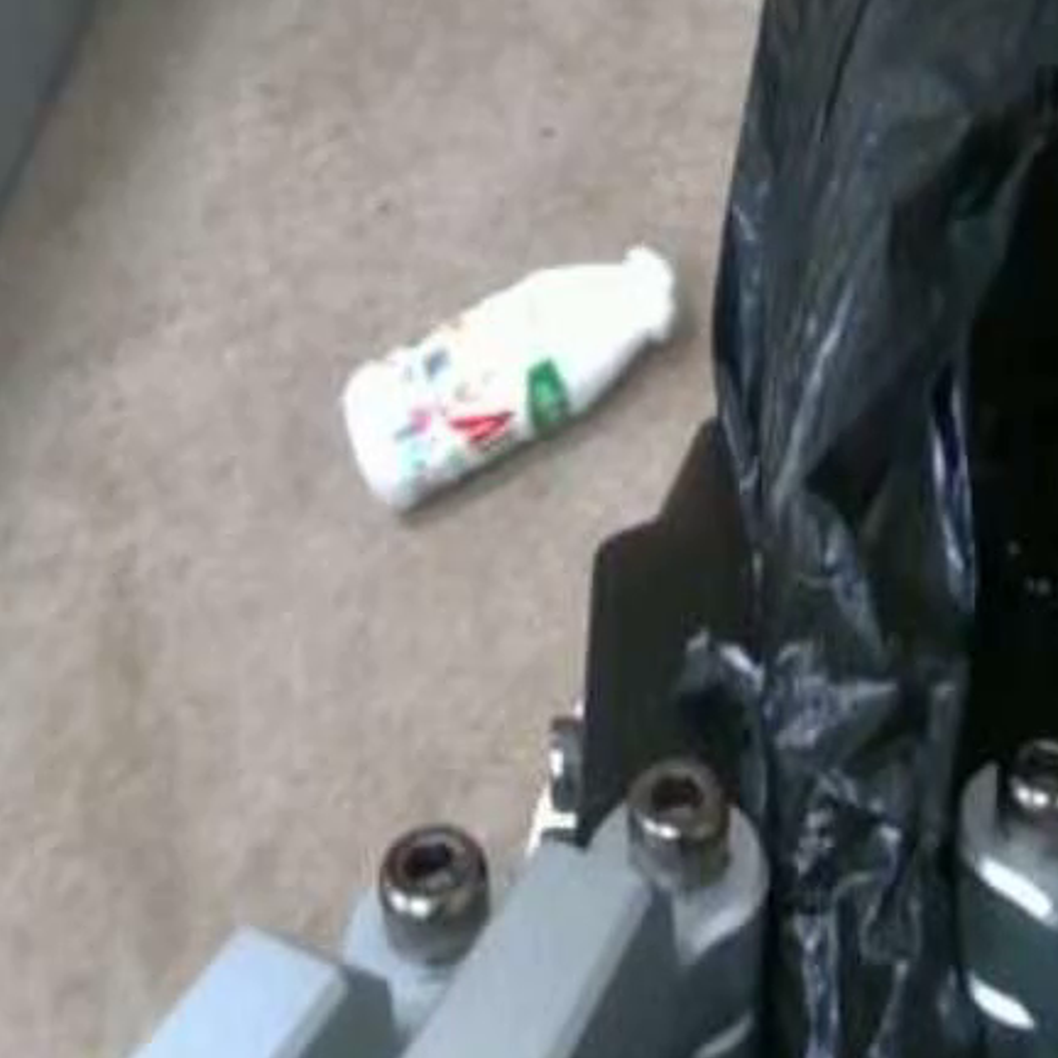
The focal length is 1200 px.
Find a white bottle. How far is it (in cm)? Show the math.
Pixel: (505, 378)
Endpoints: (350, 457), (677, 280)
Span in pixels = sqrt((677 - 350)**2 + (457 - 280)**2) = 372 px
True span ~ 15.2 cm
Distance from the camera = focal length * true span / span in pixels = 1200 * 15.2 / 372 = 49.0 cm
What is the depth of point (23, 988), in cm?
47.3
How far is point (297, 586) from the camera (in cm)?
53.2
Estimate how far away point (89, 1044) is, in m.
0.458
